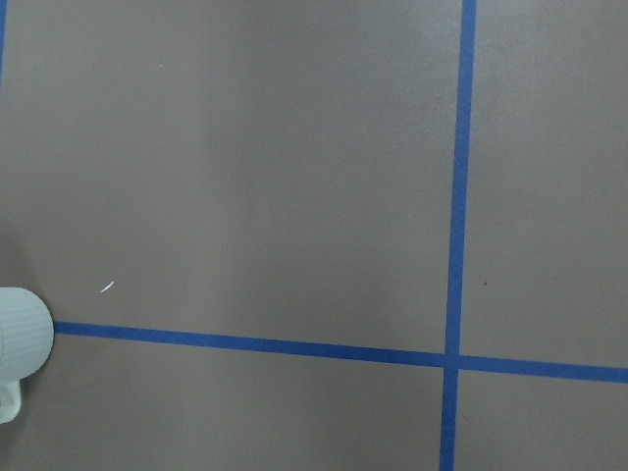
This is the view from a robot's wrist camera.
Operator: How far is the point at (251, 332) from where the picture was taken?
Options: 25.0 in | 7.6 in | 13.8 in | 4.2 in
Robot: 13.8 in
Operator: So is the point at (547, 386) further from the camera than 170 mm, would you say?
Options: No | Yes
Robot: Yes
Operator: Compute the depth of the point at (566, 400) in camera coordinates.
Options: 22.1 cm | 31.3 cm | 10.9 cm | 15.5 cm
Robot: 31.3 cm
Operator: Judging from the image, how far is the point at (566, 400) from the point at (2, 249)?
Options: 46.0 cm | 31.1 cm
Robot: 46.0 cm
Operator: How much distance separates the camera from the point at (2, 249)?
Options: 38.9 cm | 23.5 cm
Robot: 38.9 cm
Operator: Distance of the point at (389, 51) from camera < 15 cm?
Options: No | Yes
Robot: No
